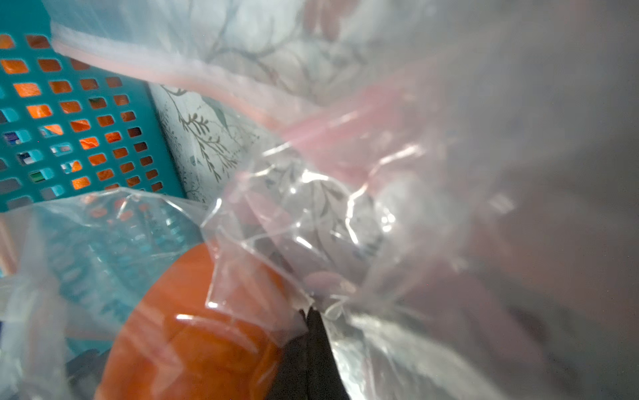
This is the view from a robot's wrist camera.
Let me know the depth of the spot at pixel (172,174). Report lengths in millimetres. 193mm
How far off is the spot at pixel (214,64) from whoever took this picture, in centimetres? 8.8cm
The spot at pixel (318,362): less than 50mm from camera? no
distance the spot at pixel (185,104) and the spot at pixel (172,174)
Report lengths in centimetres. 8.9cm
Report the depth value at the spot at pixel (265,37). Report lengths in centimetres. 6.6cm
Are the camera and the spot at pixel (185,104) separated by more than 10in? no
